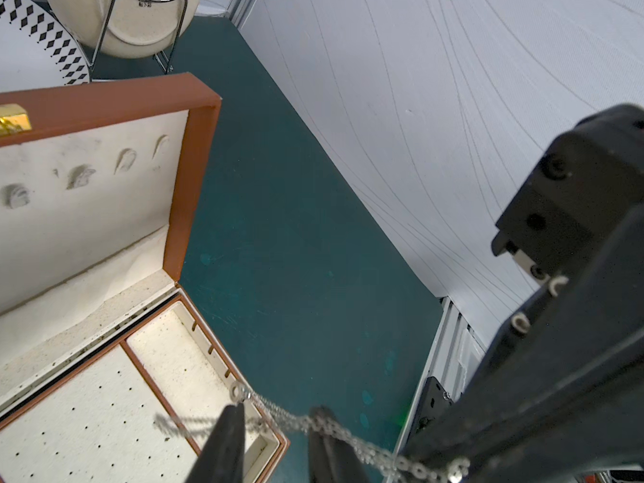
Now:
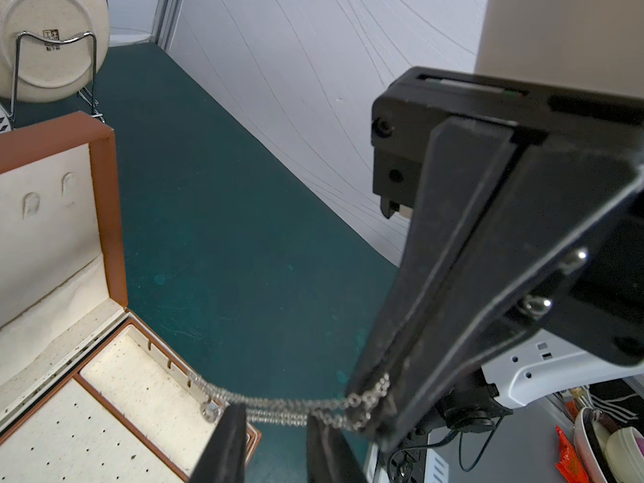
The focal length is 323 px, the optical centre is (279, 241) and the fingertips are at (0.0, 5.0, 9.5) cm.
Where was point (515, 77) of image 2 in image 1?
out of view
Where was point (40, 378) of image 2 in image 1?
[89, 337]
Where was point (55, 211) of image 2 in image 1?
[143, 172]
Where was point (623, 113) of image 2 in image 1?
out of view
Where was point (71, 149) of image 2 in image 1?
[178, 111]
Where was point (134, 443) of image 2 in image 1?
[169, 425]
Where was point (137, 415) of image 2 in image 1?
[172, 395]
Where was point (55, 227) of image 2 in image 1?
[138, 189]
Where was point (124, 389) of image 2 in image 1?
[163, 365]
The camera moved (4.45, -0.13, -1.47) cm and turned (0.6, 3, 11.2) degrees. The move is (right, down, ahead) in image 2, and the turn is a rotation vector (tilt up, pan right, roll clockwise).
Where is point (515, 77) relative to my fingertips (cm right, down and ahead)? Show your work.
In image 1: out of view, so can't triangulate
Estimated depth ≈ 9.2 cm
Right of the camera ≈ 6.7 cm
Down from the camera ≈ -4.4 cm
Offset = (right, down, depth) − fingertips = (6.7, -4.4, 9.2) − (0.0, 5.0, 9.5) = (6.7, -9.4, -0.3) cm
Would closing now pinch that exact spot? no
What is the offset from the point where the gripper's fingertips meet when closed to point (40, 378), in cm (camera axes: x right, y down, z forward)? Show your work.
In image 1: (89, 337)
Lens distortion: small
Without the rotation = (89, 337) rotated by (-0.6, -3, -11.2) degrees = (89, 382)
Shift in x = 89 − 40 = 49 px
Pixels from centre = 89 − 279 = -190 px
Depth = (focal length × move right − pixels from centre × move ahead) / shift = (323 × 4.45 − (-190) × (-1.47)) / 49 = (1437.35 − 279.3) / 49 = 1158.05 / 49 = 23.6 cm
Right of the camera ≈ -17.5 cm
Down from the camera ≈ 9.5 cm
Offset = (right, down, depth) − fingertips = (-17.5, 9.5, 23.6) − (0.0, 5.0, 9.5) = (-17.5, 4.5, 14.1) cm
Would closing now pinch that exact spot? no
